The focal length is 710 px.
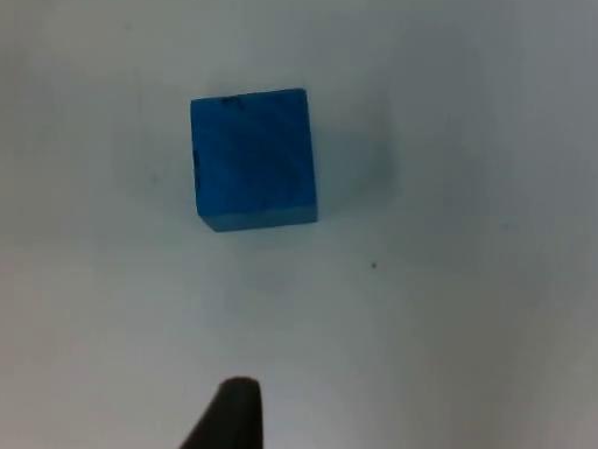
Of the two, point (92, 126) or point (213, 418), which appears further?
point (92, 126)

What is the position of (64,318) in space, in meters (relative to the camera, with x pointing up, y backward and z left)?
(-0.045, -0.337, 0.111)

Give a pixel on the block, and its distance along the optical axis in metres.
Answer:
[254, 160], 0.296 metres

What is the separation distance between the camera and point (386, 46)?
0.353 metres

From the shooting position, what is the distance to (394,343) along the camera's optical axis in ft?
1.077

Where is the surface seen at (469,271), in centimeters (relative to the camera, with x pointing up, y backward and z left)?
(-2.2, -33.3, -7.9)

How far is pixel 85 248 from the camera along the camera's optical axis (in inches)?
13.48

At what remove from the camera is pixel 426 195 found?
34.0 centimetres

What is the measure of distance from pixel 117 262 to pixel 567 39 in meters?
0.243

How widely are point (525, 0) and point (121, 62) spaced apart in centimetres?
20.1

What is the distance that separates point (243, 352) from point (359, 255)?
71mm

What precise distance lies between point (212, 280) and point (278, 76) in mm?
106

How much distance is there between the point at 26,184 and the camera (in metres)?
0.349

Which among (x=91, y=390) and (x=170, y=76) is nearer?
(x=91, y=390)

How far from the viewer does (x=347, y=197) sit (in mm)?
341

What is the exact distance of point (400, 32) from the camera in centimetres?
35.4

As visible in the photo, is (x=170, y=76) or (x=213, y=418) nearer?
(x=213, y=418)

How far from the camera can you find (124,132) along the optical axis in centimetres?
35.2
